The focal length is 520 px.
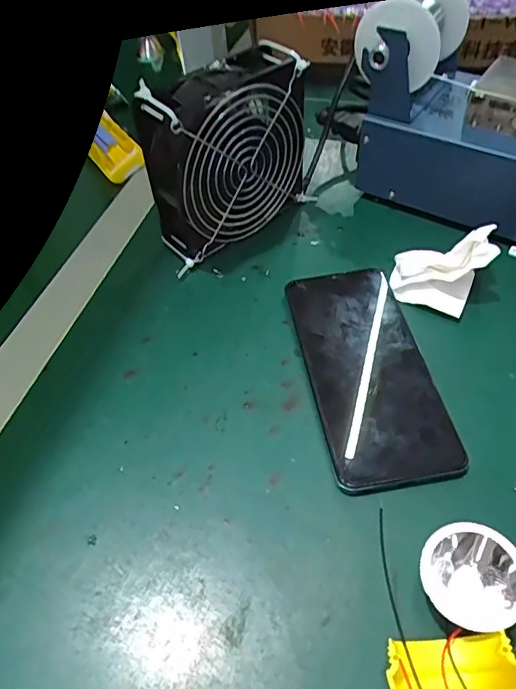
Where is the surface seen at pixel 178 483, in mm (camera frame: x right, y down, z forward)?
(-45, 78, 291)

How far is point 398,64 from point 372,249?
0.428ft

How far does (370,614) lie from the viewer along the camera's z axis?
0.24 m

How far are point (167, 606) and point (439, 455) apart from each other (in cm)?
16.3

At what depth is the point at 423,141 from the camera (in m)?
0.39

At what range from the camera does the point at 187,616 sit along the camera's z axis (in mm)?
249

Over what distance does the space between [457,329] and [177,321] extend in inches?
7.67

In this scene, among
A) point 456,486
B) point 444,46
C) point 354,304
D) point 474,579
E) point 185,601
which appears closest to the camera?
point 474,579

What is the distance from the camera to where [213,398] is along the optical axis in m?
0.33

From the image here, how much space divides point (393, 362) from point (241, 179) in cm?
17.4

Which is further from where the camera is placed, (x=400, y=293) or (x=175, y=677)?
(x=400, y=293)

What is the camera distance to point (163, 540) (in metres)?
0.27

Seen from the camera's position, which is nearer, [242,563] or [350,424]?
[242,563]

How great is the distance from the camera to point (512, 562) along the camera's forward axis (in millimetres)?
228

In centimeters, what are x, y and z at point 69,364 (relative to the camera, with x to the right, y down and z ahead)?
(-12.7, 1.3, 34.9)

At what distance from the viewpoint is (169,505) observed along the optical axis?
0.28 m

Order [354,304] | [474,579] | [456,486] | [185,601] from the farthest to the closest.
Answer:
[354,304], [456,486], [185,601], [474,579]

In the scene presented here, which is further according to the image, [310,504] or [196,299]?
[196,299]

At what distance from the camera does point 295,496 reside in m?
0.28

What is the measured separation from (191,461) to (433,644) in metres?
0.15

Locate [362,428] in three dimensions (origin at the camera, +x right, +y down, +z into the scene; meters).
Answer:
(0.060, 0.049, 0.299)

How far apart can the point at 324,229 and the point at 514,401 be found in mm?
197

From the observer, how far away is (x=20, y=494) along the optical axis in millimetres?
292
